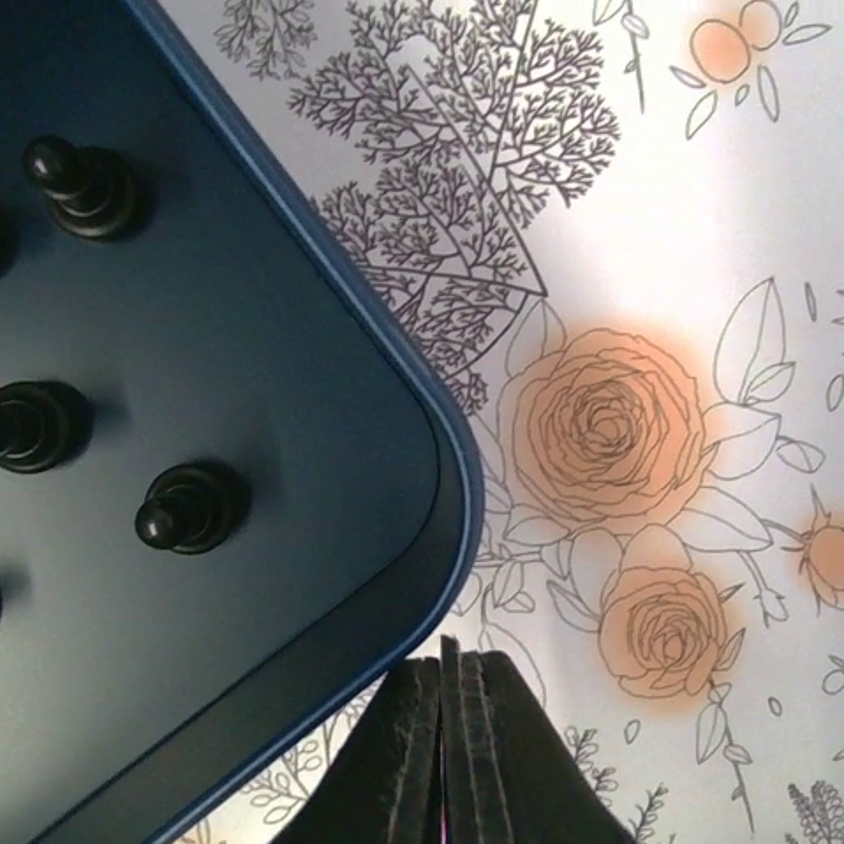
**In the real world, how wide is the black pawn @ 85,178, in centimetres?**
Approximately 1.4 centimetres

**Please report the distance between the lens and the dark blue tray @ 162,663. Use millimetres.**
Approximately 136 millimetres

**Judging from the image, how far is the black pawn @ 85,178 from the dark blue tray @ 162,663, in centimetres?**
Approximately 8.4 centimetres

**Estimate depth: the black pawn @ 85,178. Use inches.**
Approximately 4.7 inches

